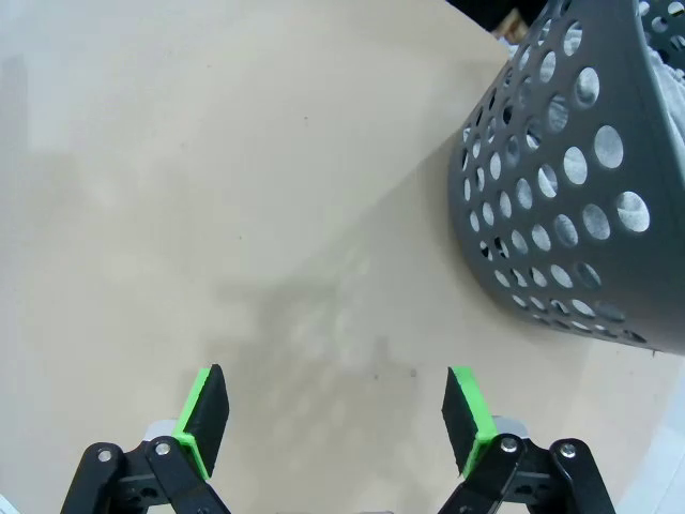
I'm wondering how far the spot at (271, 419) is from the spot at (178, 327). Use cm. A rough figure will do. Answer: roughly 8cm
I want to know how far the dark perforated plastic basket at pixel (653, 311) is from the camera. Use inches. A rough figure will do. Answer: roughly 4in
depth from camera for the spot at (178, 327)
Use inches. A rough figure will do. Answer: roughly 9in
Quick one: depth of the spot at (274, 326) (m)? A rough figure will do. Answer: roughly 0.24m
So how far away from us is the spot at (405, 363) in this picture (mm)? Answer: roughly 249mm
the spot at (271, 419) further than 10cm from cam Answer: yes
